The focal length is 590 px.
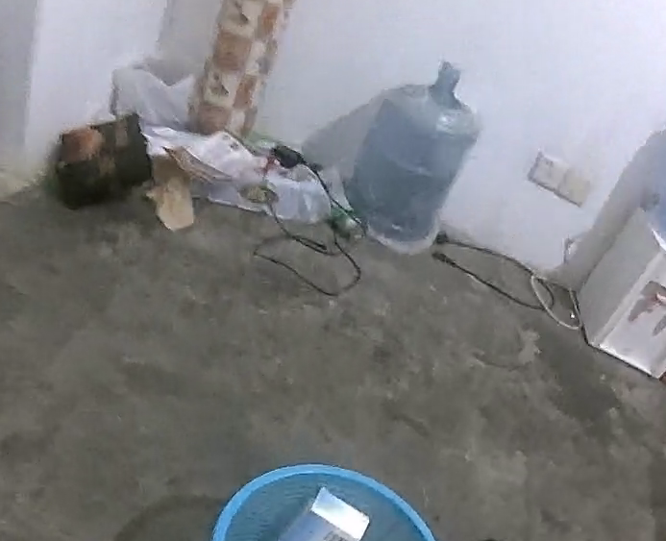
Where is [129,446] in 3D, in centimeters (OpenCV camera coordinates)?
(-30.6, 25.1, 81.7)

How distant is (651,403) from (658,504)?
382mm

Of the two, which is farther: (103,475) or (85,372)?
(85,372)

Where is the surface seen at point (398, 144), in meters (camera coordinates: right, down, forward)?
(0.162, -0.323, 1.475)

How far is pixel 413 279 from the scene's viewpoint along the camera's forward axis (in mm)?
1464

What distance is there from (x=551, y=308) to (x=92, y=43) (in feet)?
4.673

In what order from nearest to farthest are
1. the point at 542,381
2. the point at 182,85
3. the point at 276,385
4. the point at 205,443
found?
the point at 205,443 < the point at 276,385 < the point at 542,381 < the point at 182,85

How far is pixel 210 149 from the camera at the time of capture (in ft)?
4.685

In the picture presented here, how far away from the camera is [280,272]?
1.296 m

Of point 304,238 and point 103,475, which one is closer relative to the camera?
point 103,475

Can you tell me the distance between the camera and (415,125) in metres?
1.432

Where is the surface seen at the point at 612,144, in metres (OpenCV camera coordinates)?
(0.764, -0.386, 1.504)

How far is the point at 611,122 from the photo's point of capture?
1475 millimetres

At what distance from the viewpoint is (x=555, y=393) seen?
130.1 centimetres

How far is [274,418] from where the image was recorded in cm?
95.9

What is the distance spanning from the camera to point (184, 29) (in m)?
1.630

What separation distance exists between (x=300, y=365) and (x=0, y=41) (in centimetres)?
99.1

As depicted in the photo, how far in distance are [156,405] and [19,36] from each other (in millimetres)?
877

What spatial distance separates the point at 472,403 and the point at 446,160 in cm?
63.2

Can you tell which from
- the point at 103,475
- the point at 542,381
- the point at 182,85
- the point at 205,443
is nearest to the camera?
the point at 103,475

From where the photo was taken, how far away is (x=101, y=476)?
759 millimetres

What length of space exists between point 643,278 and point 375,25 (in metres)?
0.961

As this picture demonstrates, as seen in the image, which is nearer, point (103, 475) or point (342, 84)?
point (103, 475)
